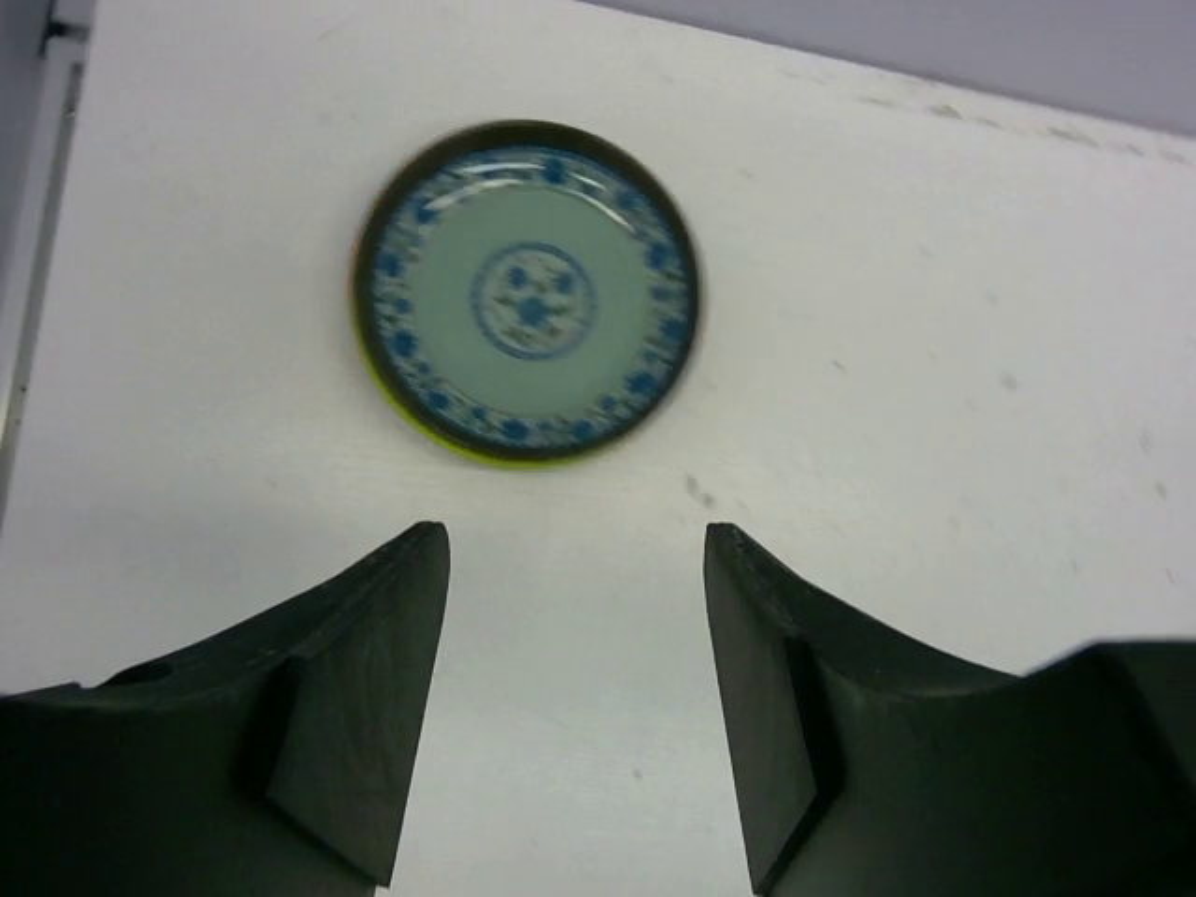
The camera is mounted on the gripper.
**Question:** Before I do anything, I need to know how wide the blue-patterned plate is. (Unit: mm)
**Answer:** 151

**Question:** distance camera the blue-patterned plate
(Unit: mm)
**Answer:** 329

